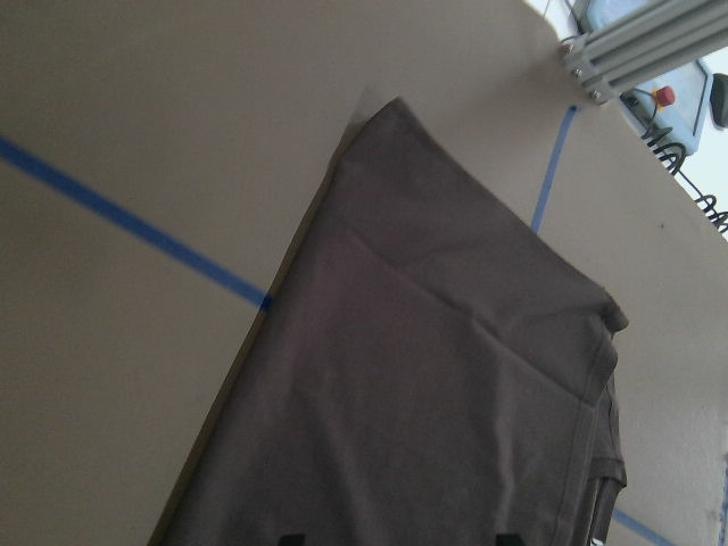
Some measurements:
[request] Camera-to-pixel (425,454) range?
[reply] ~14.4 in
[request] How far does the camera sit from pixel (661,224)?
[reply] ~23.6 in
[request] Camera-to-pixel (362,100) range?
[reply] ~15.1 in
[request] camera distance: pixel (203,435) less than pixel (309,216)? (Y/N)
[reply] Y
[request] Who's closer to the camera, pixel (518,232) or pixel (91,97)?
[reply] Pixel (91,97)
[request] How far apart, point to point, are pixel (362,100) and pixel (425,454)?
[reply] ~10.0 in
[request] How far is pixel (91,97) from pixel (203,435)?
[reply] ~7.5 in
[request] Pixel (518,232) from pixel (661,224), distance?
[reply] ~9.9 in
